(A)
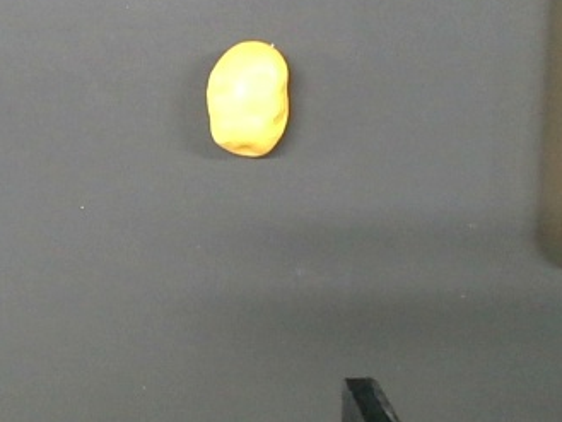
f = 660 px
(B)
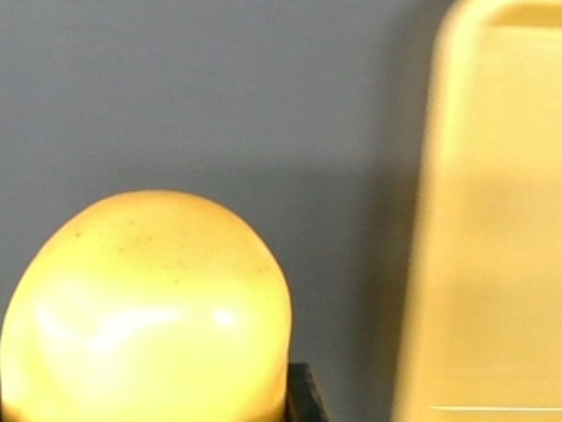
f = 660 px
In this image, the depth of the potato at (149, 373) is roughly 0.133 m.
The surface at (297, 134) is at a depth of 0.345 m.
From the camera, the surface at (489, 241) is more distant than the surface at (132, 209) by 0.227 m.
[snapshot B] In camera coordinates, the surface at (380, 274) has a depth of 0.373 m.
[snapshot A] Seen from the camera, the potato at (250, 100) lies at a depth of 0.523 m.
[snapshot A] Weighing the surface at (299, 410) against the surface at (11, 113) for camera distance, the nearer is the surface at (11, 113).
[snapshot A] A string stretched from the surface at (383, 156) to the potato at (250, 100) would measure 0.136 m.
